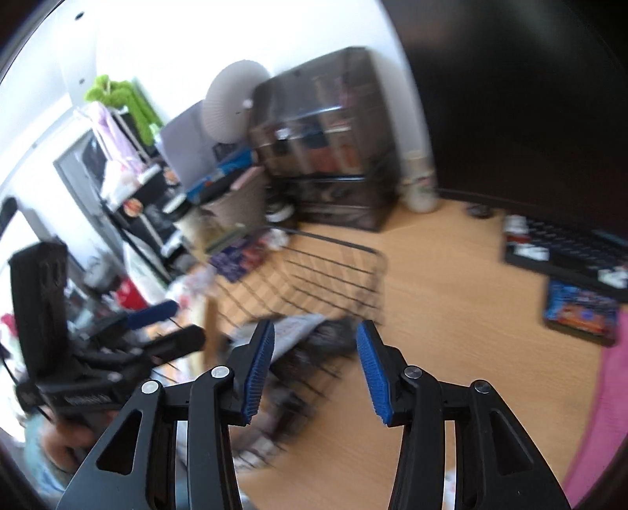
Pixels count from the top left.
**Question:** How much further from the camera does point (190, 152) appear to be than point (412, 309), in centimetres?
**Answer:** 11.7 centimeters

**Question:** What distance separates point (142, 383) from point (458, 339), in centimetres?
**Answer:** 29.8 centimeters

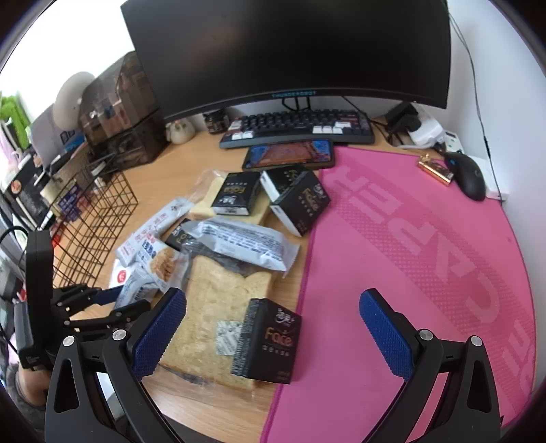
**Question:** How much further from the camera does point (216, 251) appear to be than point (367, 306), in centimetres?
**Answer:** 10.6 centimeters

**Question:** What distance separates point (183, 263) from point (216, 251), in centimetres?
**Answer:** 4.4 centimeters

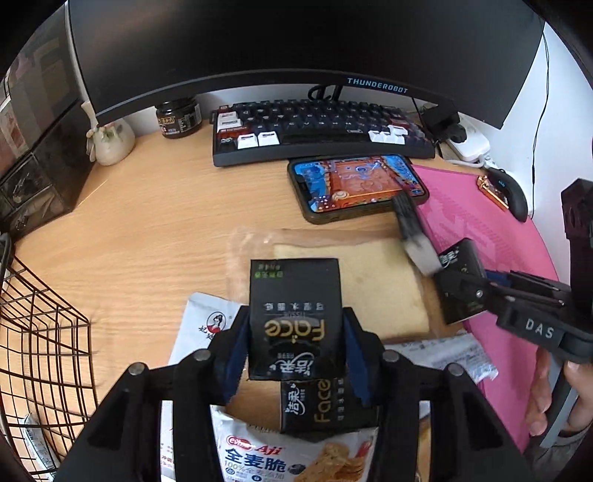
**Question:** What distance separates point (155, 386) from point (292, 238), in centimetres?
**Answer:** 15.5 centimeters

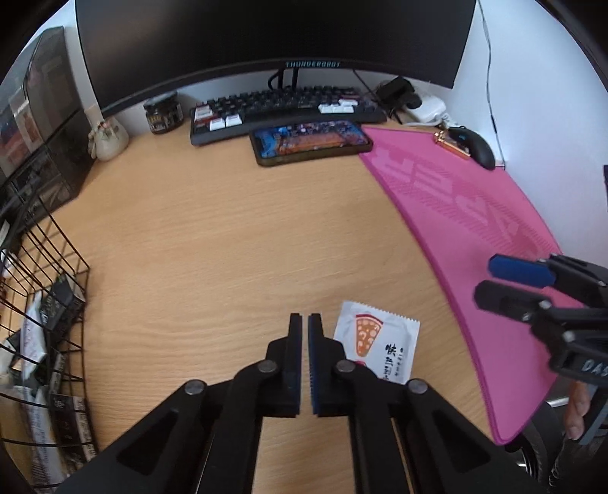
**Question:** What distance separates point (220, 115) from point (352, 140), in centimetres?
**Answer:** 19.3 centimeters

